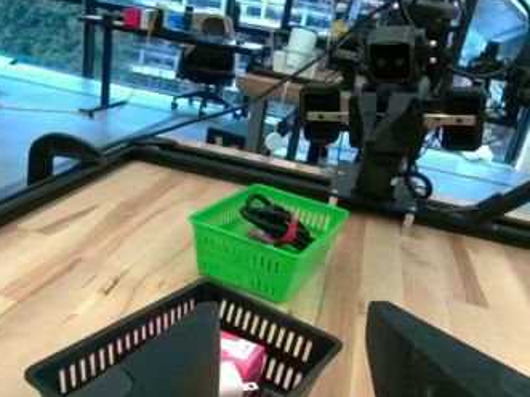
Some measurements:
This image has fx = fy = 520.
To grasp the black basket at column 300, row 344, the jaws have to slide right.
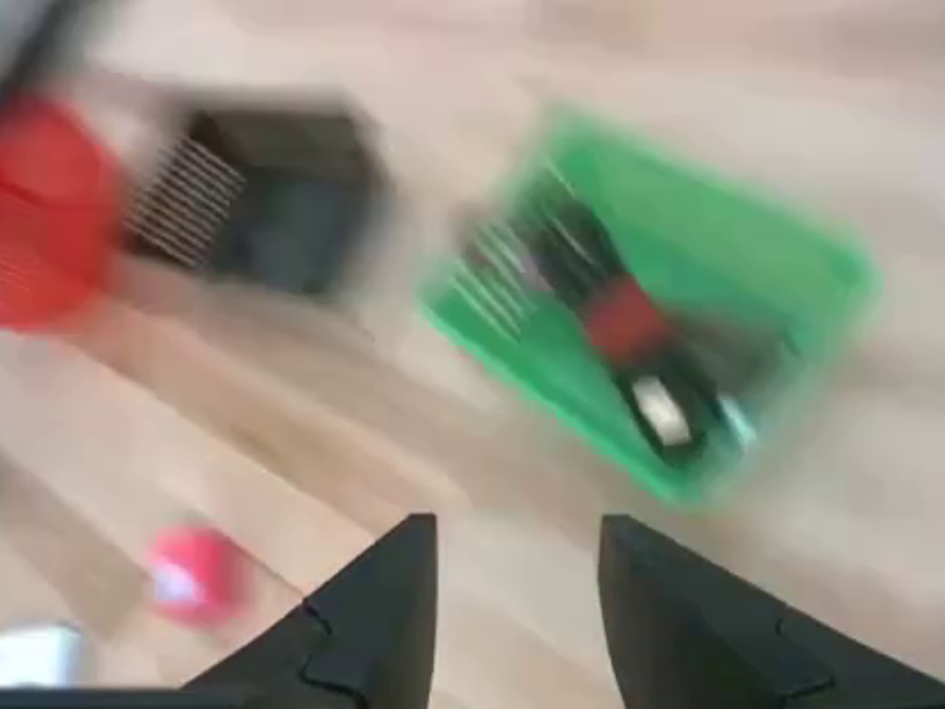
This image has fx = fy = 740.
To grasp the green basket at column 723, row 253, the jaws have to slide right.
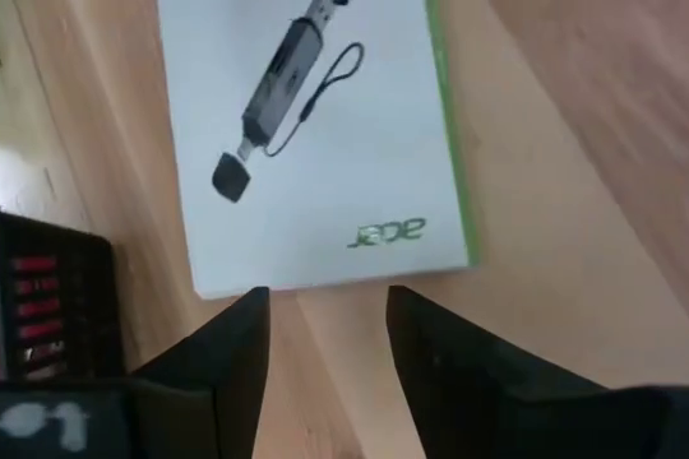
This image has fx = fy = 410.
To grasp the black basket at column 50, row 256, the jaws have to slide left.
